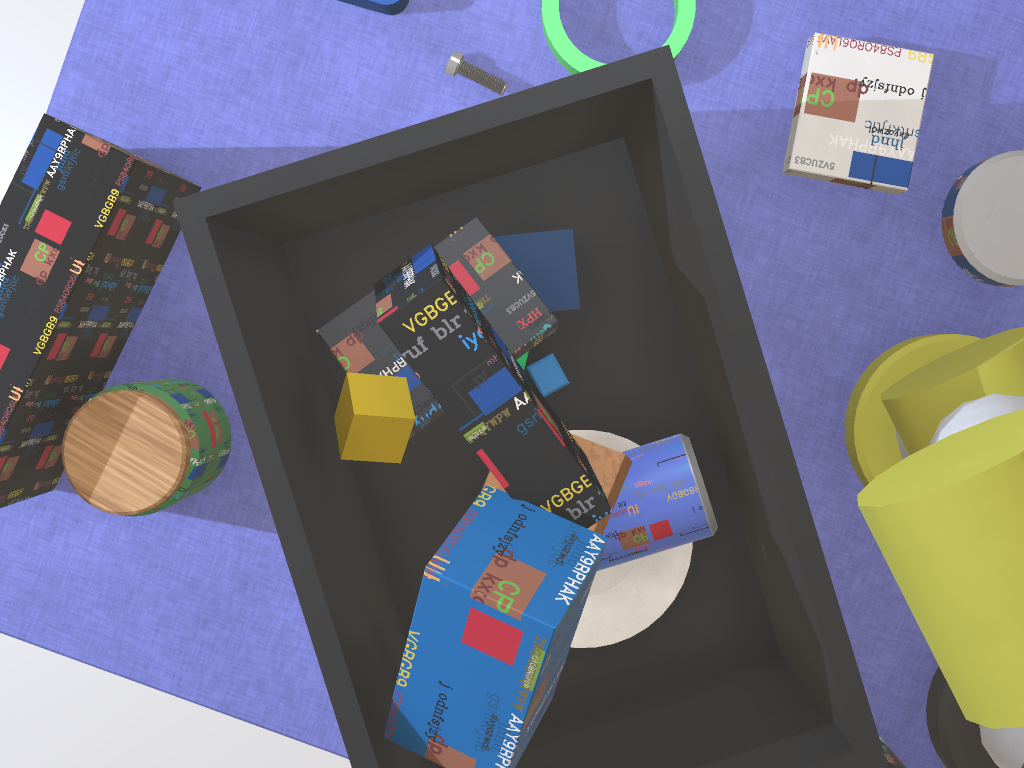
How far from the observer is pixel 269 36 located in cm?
92.4

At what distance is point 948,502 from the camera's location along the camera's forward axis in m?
0.55

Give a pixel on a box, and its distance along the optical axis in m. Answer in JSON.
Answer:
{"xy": [491, 633], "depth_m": 0.677}

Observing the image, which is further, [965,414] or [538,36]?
[538,36]

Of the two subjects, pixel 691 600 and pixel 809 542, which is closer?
pixel 809 542

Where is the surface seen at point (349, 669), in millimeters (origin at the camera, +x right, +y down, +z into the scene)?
(-83, 146, 721)

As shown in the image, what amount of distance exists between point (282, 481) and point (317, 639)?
0.08 m

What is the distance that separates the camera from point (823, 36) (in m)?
0.89

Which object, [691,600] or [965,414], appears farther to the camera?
[691,600]

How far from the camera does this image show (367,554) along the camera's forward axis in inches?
34.88

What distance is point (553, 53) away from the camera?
0.92 metres

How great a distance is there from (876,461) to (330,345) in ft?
1.15

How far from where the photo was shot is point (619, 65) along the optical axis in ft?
2.31

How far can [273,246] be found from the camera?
0.89 m

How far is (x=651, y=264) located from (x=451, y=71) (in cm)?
18.0

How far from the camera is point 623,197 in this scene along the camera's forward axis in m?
0.92

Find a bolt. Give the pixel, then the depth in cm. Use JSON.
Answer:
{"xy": [474, 73], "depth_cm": 91.1}

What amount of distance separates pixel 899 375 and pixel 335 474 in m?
0.36

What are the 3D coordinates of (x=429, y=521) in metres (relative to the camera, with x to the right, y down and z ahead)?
(-0.054, 0.091, 0.932)
